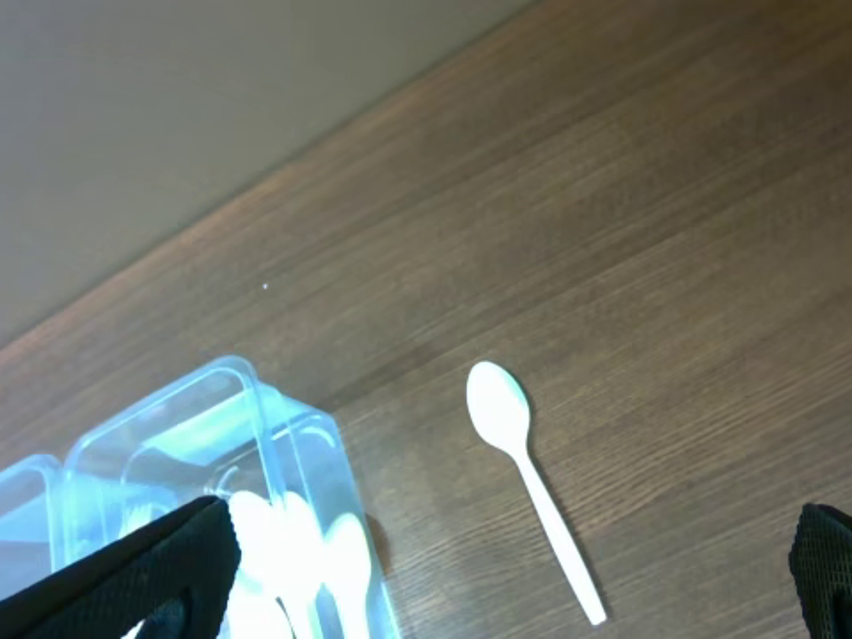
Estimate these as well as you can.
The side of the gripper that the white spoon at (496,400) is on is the left.
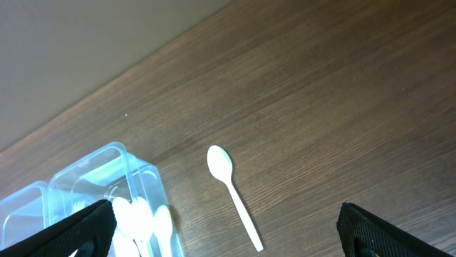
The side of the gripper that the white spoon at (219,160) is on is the left.
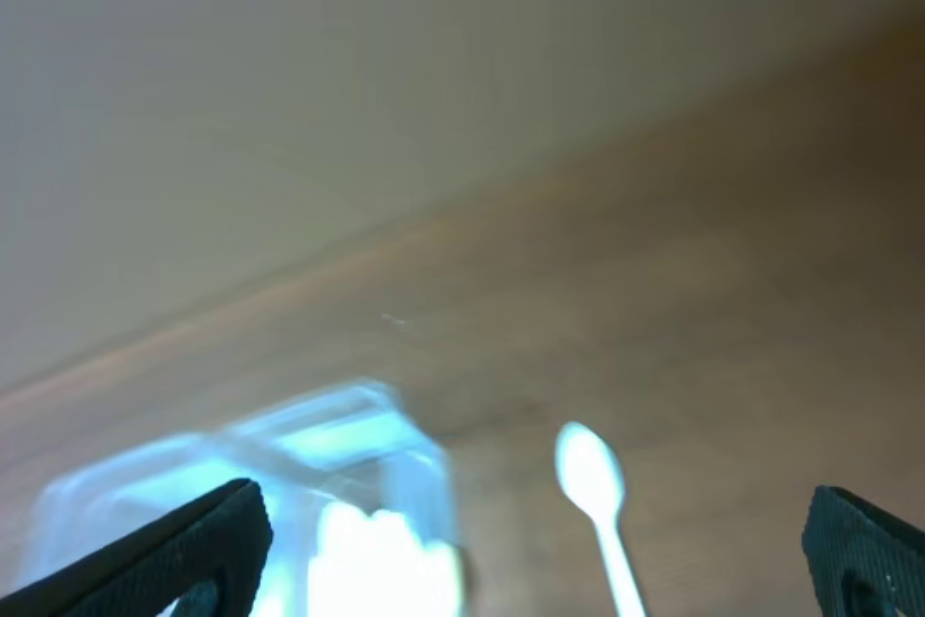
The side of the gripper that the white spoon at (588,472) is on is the right.
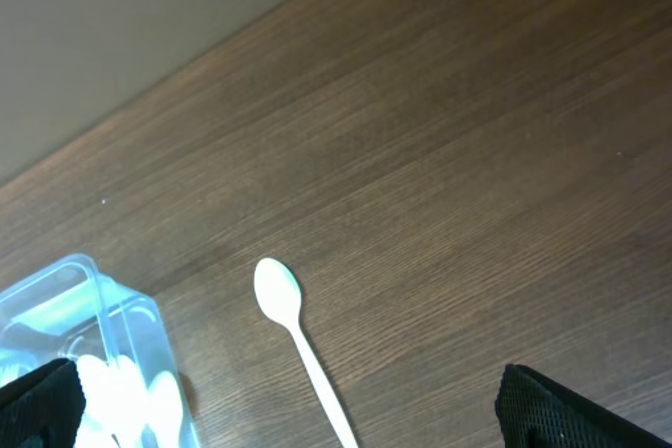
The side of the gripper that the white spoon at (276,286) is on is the left.
